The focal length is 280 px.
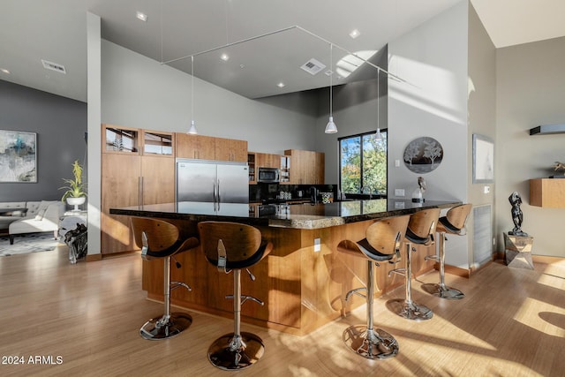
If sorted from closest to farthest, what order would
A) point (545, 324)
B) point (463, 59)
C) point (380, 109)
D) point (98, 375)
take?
point (98, 375) → point (545, 324) → point (463, 59) → point (380, 109)

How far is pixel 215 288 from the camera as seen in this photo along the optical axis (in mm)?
2471

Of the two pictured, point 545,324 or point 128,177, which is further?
point 128,177

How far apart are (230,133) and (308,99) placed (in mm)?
3022

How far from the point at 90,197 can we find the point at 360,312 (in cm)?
419

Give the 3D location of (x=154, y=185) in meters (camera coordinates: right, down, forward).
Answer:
(-2.27, -0.05, 4.99)

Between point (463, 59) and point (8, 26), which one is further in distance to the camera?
point (8, 26)

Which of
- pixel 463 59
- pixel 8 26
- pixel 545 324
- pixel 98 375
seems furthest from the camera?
pixel 8 26

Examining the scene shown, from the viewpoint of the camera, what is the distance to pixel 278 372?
5.82 ft

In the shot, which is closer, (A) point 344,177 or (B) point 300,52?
(B) point 300,52

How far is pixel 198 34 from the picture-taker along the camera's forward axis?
445cm

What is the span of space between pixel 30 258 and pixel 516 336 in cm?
641

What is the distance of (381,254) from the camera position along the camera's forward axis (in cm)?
200

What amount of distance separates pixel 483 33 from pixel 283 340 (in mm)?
5045

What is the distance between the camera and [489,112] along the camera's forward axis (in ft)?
14.7

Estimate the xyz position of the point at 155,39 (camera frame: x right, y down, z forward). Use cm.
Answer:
(-212, -249, 469)

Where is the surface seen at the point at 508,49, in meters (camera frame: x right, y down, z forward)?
(3.78, -2.31, 4.68)

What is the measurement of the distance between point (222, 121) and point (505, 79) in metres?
5.47

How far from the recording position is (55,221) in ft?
20.9

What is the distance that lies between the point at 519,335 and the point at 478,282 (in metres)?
1.39

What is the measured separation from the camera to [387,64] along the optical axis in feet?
16.3

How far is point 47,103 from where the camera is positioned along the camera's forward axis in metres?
7.43

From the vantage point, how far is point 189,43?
15.5 feet
